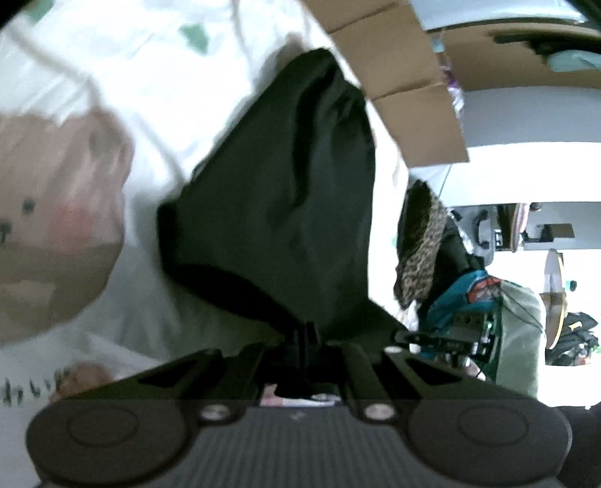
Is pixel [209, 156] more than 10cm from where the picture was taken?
Yes.
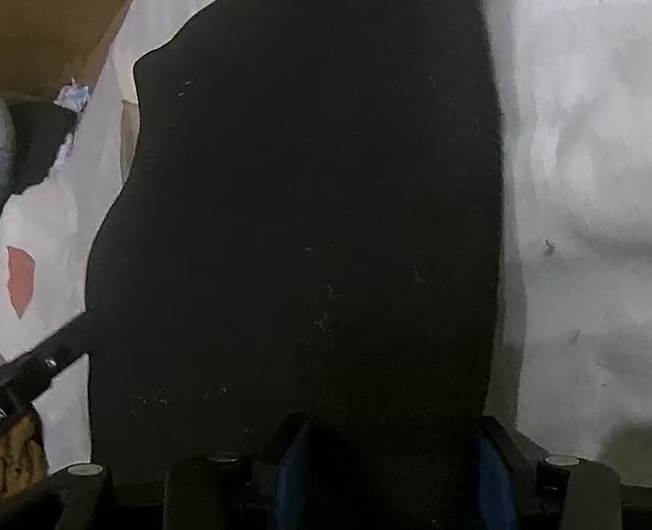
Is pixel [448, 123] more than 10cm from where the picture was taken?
Yes.
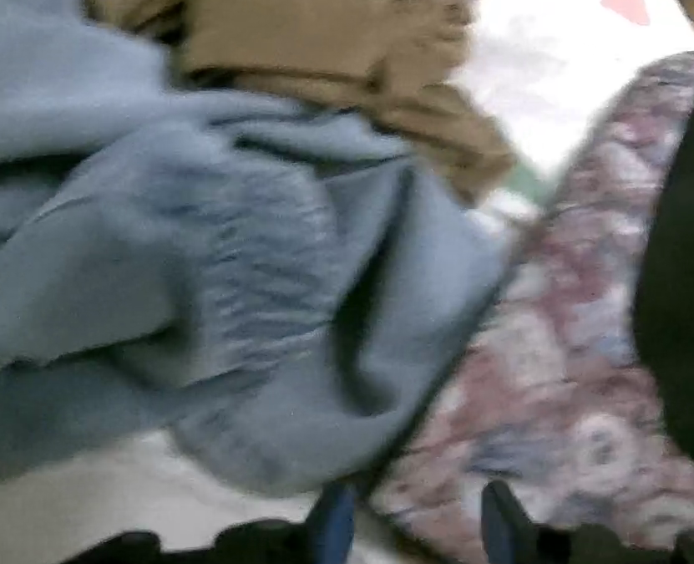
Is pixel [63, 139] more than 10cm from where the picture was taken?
Yes.
